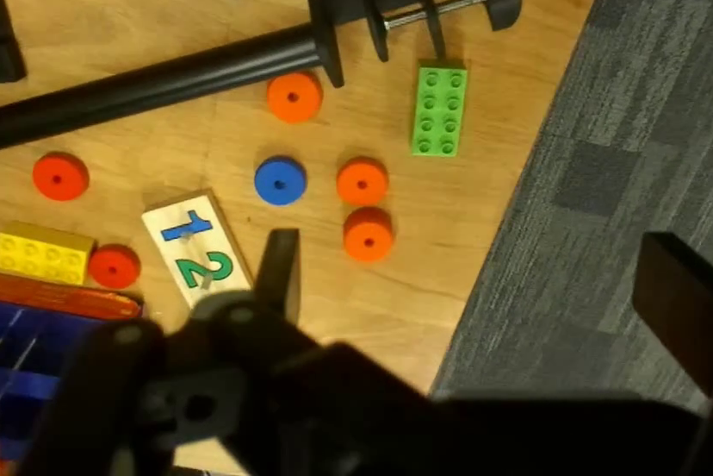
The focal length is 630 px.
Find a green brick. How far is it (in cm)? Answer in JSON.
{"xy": [439, 109], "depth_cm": 42.1}
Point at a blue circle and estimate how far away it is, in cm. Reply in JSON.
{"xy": [281, 175], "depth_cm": 45.5}
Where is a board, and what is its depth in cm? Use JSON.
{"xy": [196, 247], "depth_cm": 48.6}
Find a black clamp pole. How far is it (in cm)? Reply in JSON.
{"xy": [100, 101], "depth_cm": 39.7}
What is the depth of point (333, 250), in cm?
49.7
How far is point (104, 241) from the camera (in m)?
0.493
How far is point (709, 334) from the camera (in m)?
0.129
